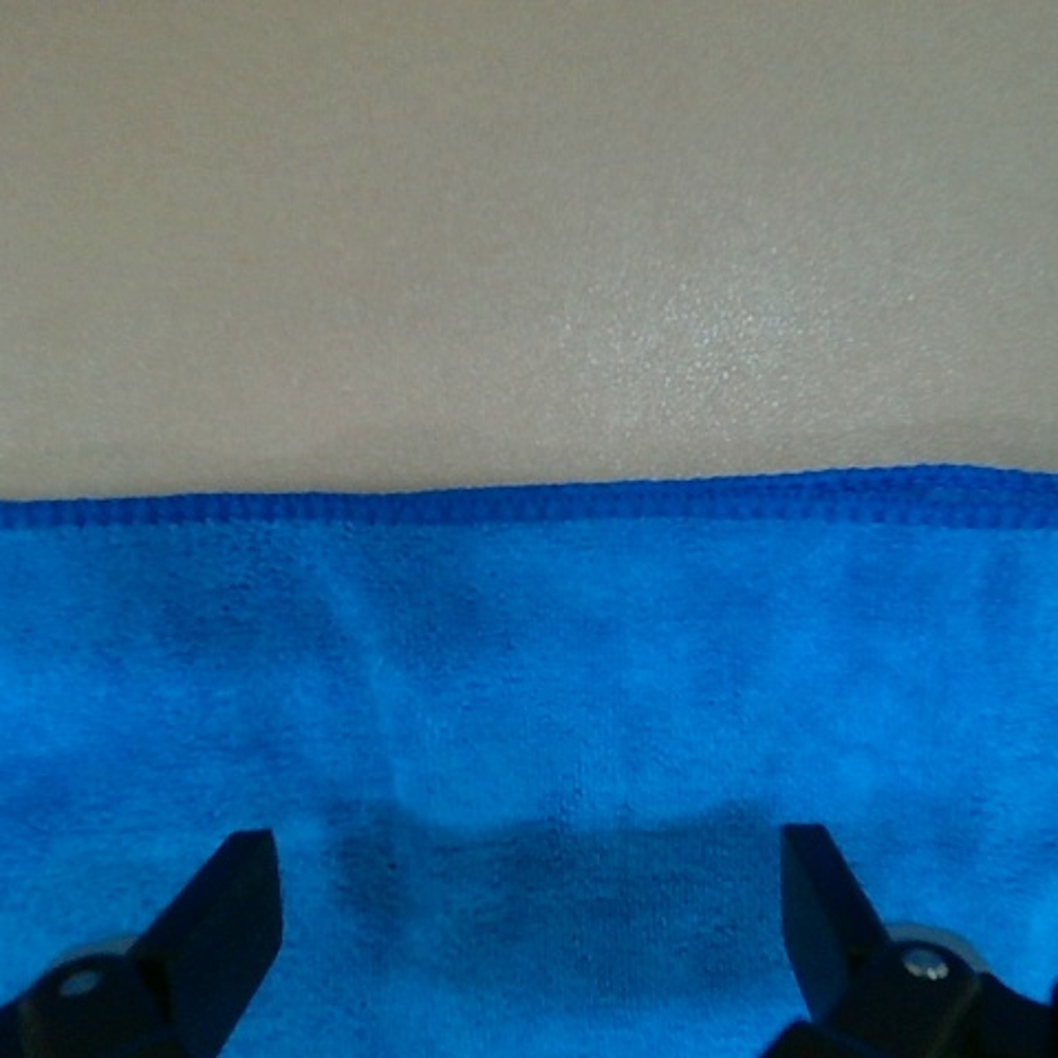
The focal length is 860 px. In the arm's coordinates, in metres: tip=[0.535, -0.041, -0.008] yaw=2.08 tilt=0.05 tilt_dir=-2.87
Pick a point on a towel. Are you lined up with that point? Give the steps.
Towel: pixel (525, 721)
Going straight down, the gripper lands at: (531, 842)
Error right in the image ≈ 0.000 m
Error up in the image ≈ 0.024 m
Image right, in the arm's axes = (cos(yaw), sin(yaw)) = (cos(2.08), sin(2.08)) = (-0.487, 0.873)
Image up, in the arm's axes = (-sin(yaw), cos(yaw)) = (-0.873, -0.487)
Move = error right * image right + error up * image up = 0.000 * (-0.487, 0.873) + 0.024 * (-0.873, -0.487) = (-0.021, -0.012) m
Goal = tip + move = (0.535, -0.041) + (-0.021, -0.012) = (0.514, -0.053) m
Length of the move = sqrt((-0.021)^2 + (-0.012)^2) = 0.024 m
Lined up (within 0.02 m)? 0.024 >= 0.02, so no
